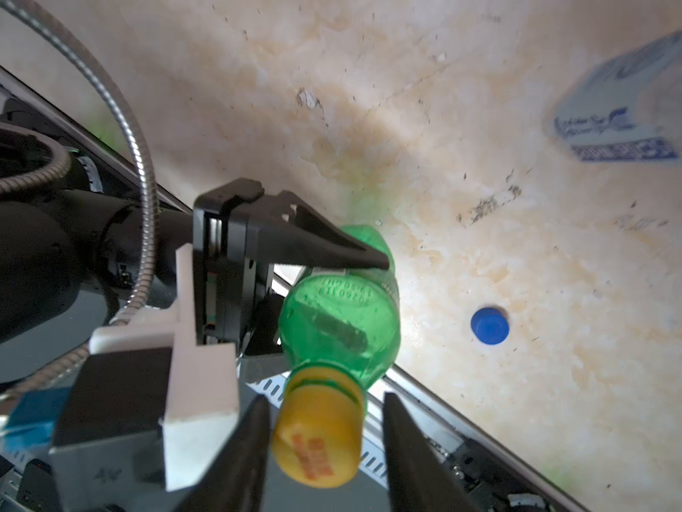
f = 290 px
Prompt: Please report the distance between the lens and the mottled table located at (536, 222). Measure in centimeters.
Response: 27.2 cm.

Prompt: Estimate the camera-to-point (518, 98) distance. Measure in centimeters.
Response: 25.0 cm.

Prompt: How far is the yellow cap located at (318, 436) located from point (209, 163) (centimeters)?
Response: 27.4 cm.

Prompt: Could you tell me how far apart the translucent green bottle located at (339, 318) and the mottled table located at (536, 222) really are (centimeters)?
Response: 23.5 cm.

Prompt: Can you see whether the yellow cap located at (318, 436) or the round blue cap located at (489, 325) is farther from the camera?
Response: The round blue cap.

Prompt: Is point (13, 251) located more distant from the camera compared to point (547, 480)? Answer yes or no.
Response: No.

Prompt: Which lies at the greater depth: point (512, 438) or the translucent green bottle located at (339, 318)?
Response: Point (512, 438).

